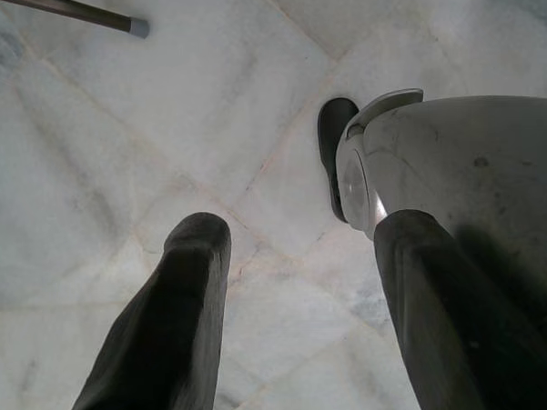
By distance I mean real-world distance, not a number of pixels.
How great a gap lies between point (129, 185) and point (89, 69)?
7.50 inches

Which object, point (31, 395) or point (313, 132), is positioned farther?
point (31, 395)

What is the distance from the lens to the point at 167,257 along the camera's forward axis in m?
0.08

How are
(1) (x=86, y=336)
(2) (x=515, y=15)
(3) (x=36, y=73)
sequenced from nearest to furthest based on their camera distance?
(2) (x=515, y=15)
(3) (x=36, y=73)
(1) (x=86, y=336)

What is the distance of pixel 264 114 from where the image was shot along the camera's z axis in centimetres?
57.7

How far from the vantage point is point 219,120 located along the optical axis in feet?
1.92

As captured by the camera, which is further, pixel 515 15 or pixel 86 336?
pixel 86 336

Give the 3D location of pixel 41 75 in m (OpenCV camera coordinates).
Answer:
(-0.366, -0.204, 0.587)

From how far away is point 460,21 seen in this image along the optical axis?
524 millimetres

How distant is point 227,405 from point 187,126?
1.789 ft

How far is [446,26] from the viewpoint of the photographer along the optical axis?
527 millimetres

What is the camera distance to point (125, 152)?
0.61 m

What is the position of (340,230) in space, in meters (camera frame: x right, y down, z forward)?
(0.113, 0.042, 0.614)

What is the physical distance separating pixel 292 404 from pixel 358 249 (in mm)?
344

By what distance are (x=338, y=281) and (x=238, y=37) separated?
16.69 inches

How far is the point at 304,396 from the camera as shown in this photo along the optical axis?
2.316 feet

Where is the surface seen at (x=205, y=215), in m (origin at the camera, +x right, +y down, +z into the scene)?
(-0.018, 0.003, 0.101)

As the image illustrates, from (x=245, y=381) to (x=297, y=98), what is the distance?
53.2 cm

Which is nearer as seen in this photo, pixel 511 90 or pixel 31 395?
pixel 511 90

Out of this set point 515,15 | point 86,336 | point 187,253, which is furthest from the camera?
point 86,336

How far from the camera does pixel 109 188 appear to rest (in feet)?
2.07

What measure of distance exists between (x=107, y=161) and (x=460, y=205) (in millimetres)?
618

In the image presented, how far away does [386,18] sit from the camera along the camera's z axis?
0.53 m
